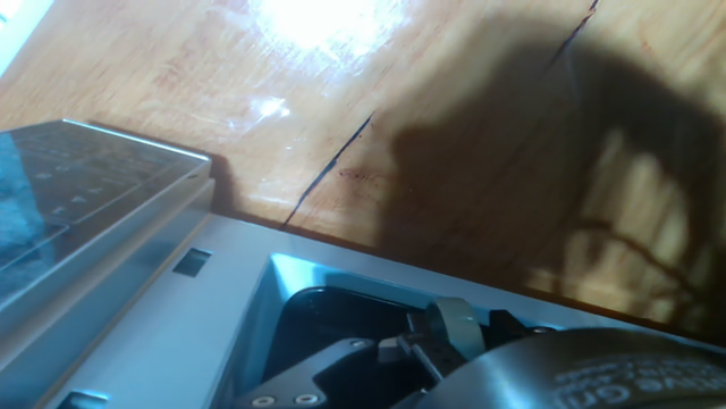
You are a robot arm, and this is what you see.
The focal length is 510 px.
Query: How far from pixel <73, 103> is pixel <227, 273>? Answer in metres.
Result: 0.150 m
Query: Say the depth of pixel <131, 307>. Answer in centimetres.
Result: 17.5 cm
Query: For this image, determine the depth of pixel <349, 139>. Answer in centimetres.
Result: 30.0 cm
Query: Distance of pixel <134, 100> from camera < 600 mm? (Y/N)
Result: Y
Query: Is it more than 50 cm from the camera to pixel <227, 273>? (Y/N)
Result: N
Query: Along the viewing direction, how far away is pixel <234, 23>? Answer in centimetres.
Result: 27.9 cm
